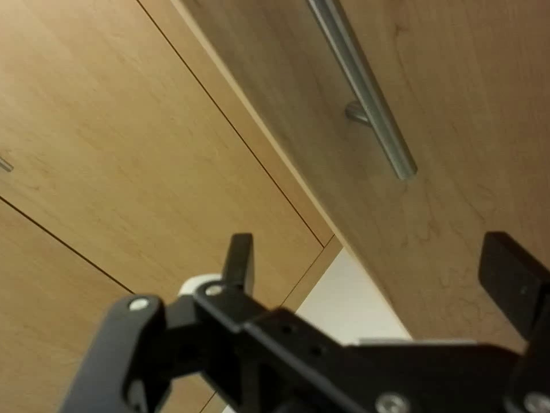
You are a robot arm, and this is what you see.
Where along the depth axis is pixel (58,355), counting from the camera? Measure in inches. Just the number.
32.4
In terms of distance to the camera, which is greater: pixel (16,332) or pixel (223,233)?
pixel (223,233)
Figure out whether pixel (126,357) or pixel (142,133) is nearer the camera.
pixel (126,357)
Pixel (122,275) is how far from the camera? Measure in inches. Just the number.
33.8
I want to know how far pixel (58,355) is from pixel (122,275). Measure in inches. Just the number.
7.3
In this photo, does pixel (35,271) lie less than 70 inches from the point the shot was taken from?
Yes.
